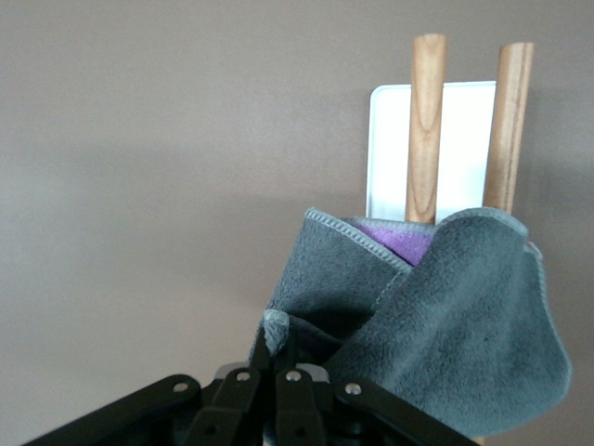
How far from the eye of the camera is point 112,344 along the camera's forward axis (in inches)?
16.49

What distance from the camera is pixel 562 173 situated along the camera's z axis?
265mm

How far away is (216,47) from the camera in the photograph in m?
0.317

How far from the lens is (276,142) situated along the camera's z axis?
320 millimetres

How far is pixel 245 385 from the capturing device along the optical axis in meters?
0.113

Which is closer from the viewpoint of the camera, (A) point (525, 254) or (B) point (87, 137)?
(A) point (525, 254)

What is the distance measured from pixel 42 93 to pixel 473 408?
1.544ft

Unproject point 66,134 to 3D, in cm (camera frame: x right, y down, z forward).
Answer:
(-24.8, -9.8, 37.9)

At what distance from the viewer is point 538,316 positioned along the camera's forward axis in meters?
0.187

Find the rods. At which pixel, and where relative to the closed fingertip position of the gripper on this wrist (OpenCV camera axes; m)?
[426, 122], offset (0.068, -0.110, 0.000)

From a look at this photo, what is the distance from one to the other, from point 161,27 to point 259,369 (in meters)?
0.328

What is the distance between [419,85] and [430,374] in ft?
0.435

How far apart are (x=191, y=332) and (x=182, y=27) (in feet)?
0.982

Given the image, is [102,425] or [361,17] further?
[361,17]

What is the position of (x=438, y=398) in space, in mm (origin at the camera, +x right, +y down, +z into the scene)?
(64, 79, 166)

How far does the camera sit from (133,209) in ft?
1.230

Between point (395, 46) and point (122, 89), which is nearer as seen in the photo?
point (395, 46)

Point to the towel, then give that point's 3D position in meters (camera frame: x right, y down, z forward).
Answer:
(464, 325), at (0.078, 0.047, 0.169)

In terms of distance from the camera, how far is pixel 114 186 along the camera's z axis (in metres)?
0.375
